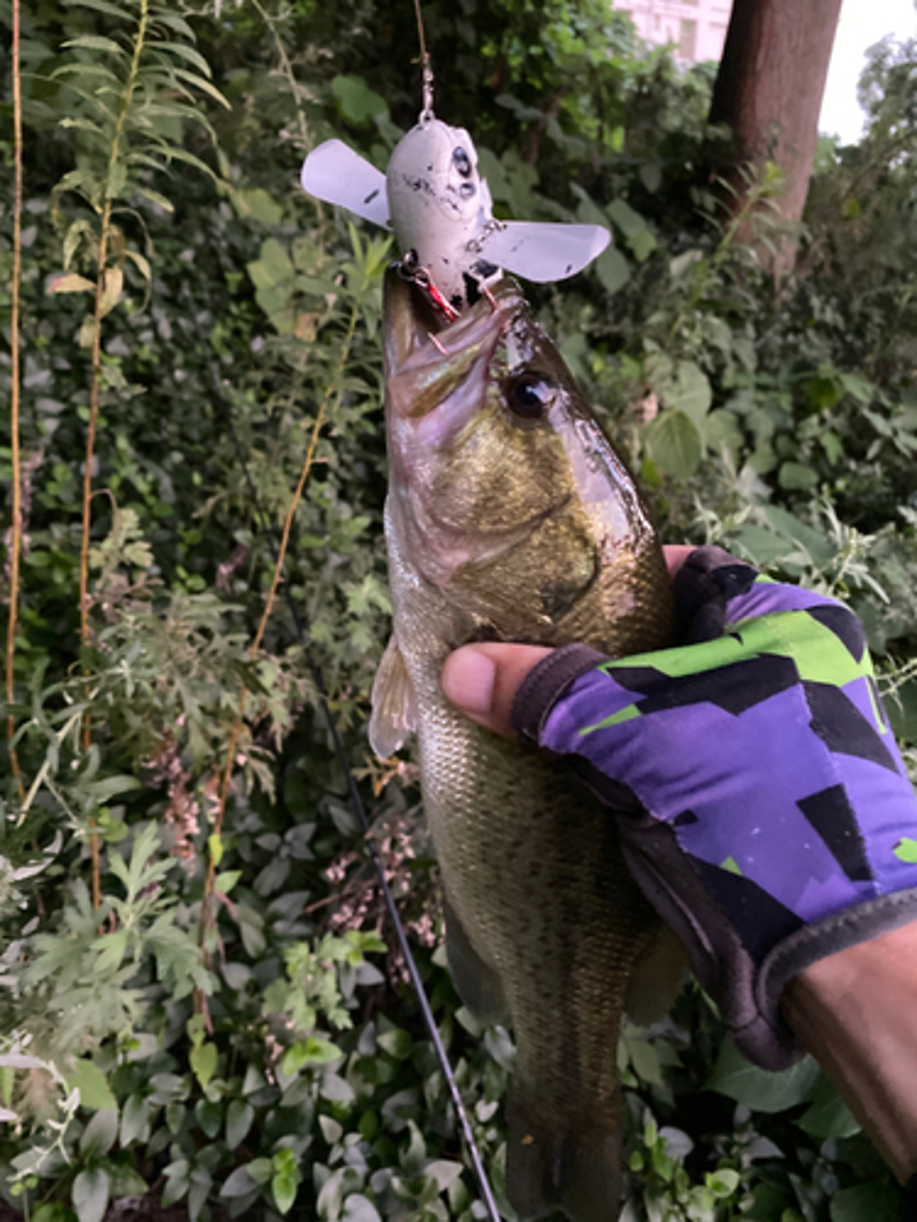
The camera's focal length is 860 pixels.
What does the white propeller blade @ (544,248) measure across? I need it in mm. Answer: 17
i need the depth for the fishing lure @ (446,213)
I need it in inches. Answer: 9.2
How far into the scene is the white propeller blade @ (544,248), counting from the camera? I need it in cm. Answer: 24.2
